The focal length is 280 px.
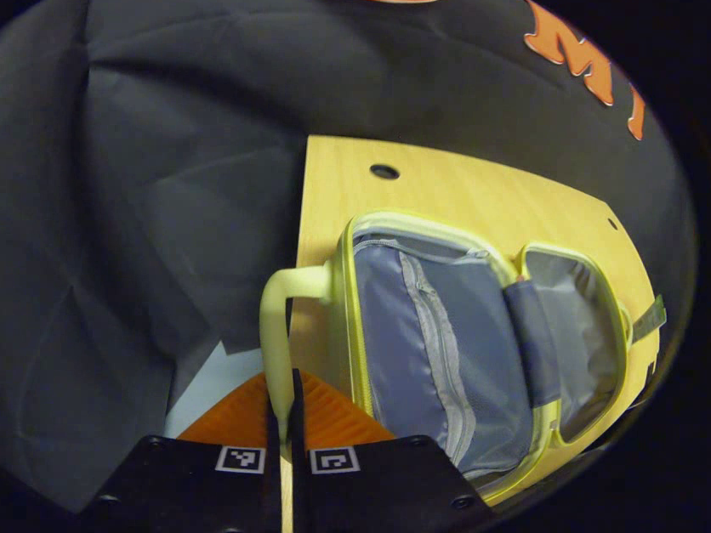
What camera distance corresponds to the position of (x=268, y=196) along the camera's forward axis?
0.56 meters

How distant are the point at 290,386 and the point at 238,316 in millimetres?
771

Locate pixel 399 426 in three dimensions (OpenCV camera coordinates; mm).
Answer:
(39, 125, 161)

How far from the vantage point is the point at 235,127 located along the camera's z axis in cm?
42.6

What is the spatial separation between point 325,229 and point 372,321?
0.16 m

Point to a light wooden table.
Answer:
(471, 195)

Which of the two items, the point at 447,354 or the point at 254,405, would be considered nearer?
the point at 254,405

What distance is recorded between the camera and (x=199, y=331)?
762 mm

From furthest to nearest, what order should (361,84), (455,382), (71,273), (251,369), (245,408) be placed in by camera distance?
(251,369), (361,84), (71,273), (455,382), (245,408)

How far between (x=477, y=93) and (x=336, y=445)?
0.68m

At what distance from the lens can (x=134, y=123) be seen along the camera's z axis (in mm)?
299

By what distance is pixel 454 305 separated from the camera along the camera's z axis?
25.8cm

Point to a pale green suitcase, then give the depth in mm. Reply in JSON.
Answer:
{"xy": [471, 348], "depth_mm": 230}

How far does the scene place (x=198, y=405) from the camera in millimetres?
712

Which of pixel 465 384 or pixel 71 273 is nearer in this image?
pixel 465 384

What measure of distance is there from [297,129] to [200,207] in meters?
0.28

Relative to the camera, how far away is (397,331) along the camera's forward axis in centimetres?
22.2

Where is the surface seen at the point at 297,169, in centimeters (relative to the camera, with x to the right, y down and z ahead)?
(-11.8, -23.9, 54.6)

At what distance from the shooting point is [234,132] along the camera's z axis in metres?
0.43
